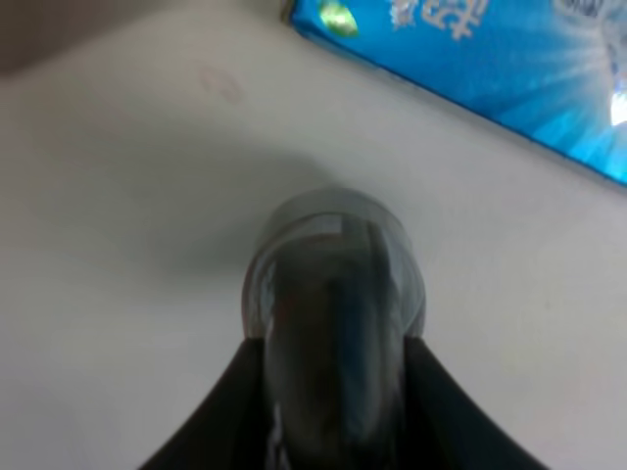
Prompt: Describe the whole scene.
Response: A close-up, slightly blurry view looks down at a pale surface. A rounded, translucent grey object sits between dark gripper fingers at the bottom, and a shiny blue package with white markings lies at the upper right.

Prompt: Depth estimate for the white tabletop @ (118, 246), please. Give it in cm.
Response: ~22.6 cm.

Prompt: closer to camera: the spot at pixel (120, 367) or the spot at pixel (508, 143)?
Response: The spot at pixel (508, 143).

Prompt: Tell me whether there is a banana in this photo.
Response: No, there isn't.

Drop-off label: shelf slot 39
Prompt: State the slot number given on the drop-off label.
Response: The drop-off label gives shelf slot 39.

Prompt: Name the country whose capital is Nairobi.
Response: Kenya

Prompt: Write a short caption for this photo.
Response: Gripper at a translucent grey object

